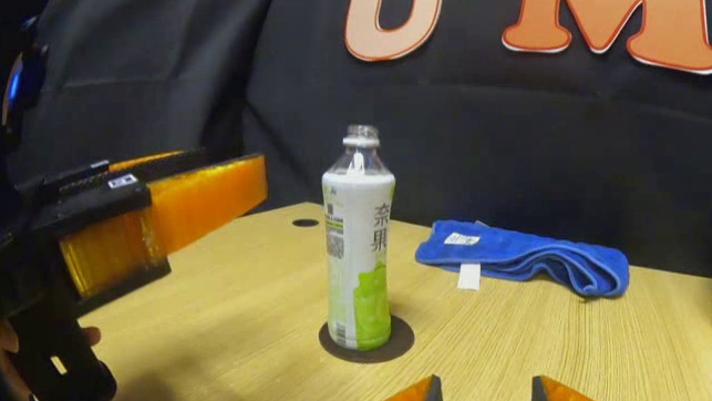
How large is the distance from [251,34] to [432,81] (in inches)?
23.53

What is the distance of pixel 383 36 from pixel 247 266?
20.96 inches

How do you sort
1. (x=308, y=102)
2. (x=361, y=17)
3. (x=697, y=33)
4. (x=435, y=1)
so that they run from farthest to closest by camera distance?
(x=308, y=102)
(x=361, y=17)
(x=435, y=1)
(x=697, y=33)

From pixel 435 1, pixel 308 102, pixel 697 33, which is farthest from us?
pixel 308 102

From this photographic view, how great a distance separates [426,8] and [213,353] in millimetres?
676

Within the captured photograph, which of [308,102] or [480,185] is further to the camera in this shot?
[308,102]

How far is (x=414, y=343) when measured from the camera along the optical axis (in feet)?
0.982

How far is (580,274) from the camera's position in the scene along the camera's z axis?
14.94 inches

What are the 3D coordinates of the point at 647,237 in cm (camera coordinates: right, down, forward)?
(44.2, 6.0, 40.4)

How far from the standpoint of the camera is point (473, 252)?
0.513 meters

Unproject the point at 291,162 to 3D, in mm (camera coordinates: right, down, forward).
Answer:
(-167, -108, 882)

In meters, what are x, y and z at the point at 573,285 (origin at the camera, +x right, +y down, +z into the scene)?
(0.279, 0.127, 0.385)

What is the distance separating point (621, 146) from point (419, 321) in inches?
16.19

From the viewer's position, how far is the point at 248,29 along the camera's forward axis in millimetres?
853

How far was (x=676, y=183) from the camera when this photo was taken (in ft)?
1.167

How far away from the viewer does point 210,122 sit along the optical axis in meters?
0.836

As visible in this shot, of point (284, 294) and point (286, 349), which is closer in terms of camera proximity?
point (286, 349)

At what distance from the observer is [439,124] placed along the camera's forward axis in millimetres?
615

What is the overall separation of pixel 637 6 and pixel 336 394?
66.9 cm

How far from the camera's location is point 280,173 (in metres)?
0.923

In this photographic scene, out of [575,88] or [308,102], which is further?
[308,102]

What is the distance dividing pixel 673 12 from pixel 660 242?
429 millimetres

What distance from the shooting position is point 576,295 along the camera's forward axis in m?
0.378
